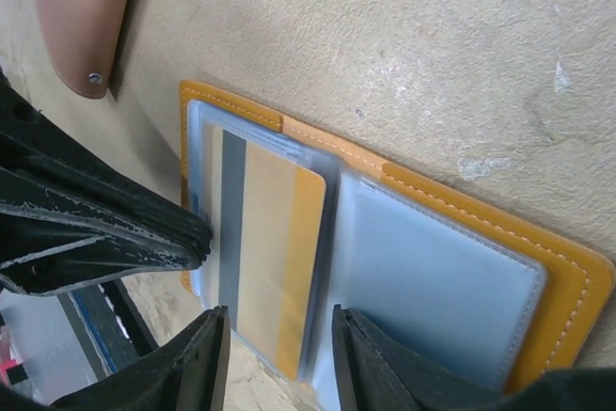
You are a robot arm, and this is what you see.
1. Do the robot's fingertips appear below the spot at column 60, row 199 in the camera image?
Yes.
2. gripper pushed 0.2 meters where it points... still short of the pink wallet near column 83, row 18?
No.
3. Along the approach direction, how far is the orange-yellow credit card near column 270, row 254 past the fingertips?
28 millimeters.
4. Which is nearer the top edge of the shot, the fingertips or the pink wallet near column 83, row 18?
The pink wallet near column 83, row 18.
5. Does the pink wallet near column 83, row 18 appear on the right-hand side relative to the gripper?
No.
